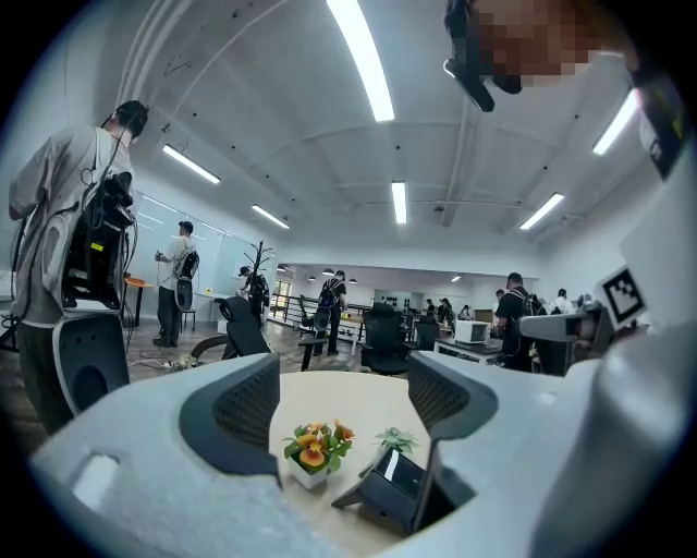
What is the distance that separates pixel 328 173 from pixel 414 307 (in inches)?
168.41

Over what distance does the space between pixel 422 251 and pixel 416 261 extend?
0.304 meters

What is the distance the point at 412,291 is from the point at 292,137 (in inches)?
190.52

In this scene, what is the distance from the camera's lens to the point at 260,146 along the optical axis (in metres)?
2.489

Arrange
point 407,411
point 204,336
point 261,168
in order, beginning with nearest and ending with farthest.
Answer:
point 407,411 → point 204,336 → point 261,168

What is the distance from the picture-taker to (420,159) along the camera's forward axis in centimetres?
243.3

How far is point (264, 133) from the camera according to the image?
219.1 cm

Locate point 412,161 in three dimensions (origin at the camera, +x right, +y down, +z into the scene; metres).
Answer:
(1.164, -2.083, 2.539)

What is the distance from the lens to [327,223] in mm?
5123

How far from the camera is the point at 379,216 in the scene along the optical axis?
4.601 meters

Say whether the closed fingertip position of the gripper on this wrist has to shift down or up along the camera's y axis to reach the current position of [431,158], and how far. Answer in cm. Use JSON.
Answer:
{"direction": "up", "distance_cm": 211.6}

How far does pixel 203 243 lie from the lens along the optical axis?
312.1cm

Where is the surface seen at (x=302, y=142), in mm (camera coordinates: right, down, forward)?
(-826, -2408, 2424)

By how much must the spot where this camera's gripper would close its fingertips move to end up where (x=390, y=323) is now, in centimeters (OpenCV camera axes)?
(57.3, 59.7, 207.3)

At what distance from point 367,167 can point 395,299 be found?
12.096ft

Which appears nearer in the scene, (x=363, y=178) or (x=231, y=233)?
(x=363, y=178)

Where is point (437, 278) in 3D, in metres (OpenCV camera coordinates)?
(2.672, 0.073, 4.596)

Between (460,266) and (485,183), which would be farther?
(460,266)

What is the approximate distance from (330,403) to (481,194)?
13.825 feet

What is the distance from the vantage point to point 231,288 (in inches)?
153.28

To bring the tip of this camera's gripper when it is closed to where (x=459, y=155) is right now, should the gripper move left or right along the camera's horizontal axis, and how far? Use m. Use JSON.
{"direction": "right", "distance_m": 1.694}

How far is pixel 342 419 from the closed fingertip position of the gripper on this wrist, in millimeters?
494

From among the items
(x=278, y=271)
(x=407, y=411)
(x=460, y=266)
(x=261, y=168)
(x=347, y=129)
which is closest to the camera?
(x=407, y=411)

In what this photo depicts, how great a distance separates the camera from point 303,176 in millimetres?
3336

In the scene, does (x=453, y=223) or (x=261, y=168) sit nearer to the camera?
(x=261, y=168)

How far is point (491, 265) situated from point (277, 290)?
6.419m

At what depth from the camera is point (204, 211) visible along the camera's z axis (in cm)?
303.5
